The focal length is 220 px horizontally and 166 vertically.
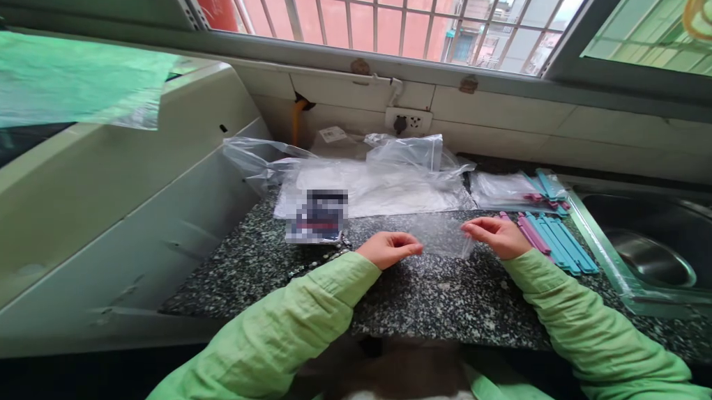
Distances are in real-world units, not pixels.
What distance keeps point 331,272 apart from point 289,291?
5.3 cm

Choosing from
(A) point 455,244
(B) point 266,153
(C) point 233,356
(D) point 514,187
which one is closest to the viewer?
(C) point 233,356

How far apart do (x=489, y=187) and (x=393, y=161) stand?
0.764 ft

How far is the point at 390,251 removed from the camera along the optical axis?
28.7 cm

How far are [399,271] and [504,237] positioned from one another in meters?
0.174

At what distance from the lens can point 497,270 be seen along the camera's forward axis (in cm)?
31.7

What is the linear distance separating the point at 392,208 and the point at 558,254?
328 mm

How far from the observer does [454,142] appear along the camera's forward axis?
0.588 metres

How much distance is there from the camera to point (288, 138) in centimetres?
66.6

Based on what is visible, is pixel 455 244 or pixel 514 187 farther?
pixel 514 187

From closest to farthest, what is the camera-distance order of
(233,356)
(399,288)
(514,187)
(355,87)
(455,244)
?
1. (233,356)
2. (399,288)
3. (455,244)
4. (514,187)
5. (355,87)

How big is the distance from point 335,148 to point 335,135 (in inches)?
1.62

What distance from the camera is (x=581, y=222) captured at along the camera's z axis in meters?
0.378

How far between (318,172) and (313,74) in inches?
10.95

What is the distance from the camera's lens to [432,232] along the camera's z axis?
0.391m

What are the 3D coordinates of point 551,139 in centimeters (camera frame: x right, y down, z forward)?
(51.8, -22.2, 50.4)

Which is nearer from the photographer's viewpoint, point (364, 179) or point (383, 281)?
point (383, 281)

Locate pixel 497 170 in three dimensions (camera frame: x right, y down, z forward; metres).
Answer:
(0.379, -0.109, 0.535)

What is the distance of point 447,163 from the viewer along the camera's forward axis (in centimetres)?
53.2

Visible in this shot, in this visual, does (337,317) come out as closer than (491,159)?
Yes

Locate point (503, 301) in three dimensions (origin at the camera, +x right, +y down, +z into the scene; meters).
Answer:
(0.218, 0.204, 0.277)

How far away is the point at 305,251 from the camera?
0.381 m

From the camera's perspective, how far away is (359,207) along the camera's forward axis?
1.478 ft
